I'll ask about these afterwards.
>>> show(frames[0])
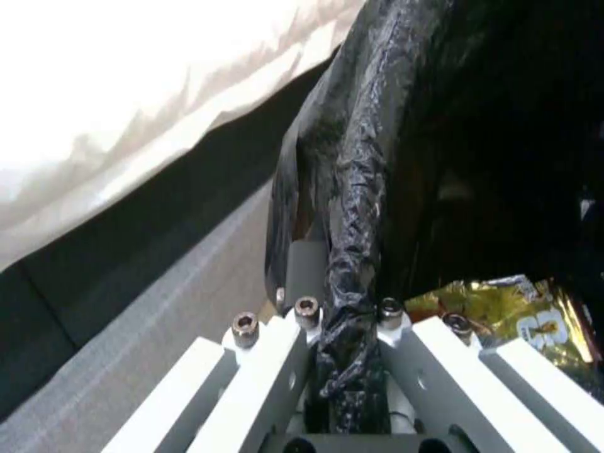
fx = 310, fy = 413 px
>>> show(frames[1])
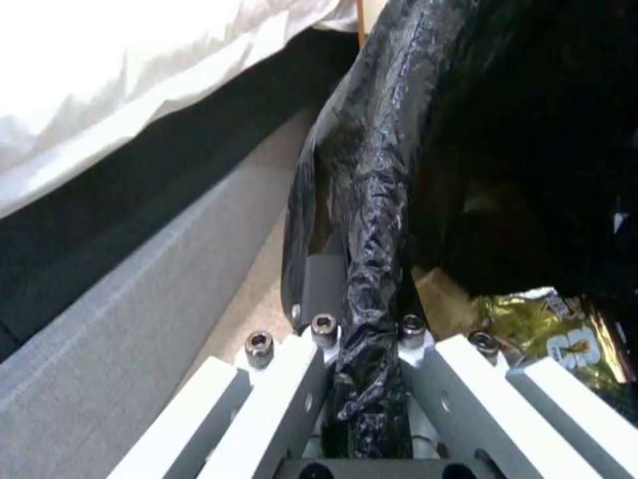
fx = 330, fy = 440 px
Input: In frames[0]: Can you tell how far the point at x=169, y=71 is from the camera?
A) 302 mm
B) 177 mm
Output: A
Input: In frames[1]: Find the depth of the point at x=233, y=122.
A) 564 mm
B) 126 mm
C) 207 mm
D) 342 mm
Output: A
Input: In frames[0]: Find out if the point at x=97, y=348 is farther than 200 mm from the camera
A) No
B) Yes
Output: B
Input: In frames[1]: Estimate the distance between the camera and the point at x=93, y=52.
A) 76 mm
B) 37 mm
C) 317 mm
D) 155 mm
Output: C
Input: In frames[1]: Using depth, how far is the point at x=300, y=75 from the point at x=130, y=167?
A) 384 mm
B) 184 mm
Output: A
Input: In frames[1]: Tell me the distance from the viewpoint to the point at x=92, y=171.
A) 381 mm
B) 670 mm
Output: A
